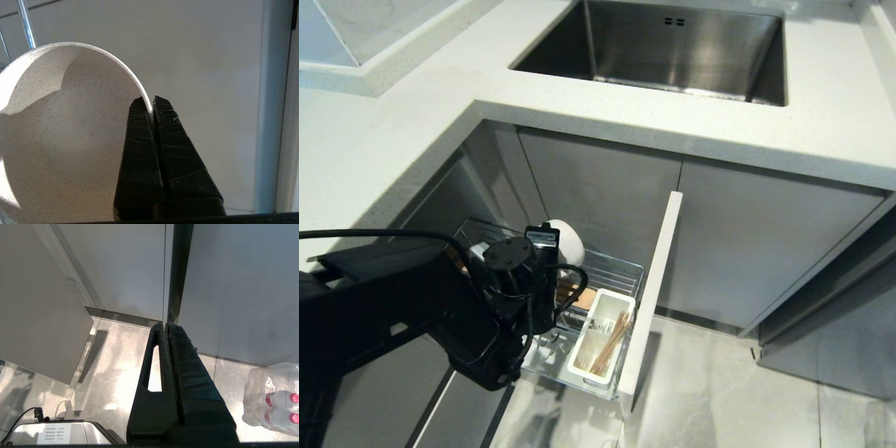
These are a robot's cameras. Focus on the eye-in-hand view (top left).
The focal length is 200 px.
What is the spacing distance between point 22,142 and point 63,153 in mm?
35

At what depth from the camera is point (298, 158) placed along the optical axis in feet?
0.726

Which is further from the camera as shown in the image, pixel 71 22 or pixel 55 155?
pixel 71 22

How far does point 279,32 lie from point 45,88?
215 mm

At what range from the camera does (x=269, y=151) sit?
0.235 metres

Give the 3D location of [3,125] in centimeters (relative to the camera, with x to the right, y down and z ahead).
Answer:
(-12.1, 1.1, 15.8)

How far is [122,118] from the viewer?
0.548 feet

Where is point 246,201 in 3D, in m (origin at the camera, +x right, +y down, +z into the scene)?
(0.126, 0.117, 0.268)

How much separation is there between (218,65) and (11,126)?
0.205m

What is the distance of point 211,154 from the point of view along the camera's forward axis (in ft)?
0.842

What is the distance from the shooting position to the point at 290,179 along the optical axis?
0.763 ft

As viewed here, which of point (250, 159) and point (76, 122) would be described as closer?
point (76, 122)

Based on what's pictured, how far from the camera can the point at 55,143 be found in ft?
0.574

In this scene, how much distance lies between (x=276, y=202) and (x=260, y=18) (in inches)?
8.42

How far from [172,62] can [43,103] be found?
14.0cm

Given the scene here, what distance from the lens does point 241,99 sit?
8.77 inches

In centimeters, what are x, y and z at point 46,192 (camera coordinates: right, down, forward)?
(-8.6, 6.7, 16.1)

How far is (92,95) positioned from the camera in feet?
0.551

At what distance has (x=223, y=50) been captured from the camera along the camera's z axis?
0.209 m

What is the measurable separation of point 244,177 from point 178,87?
14.1 centimetres
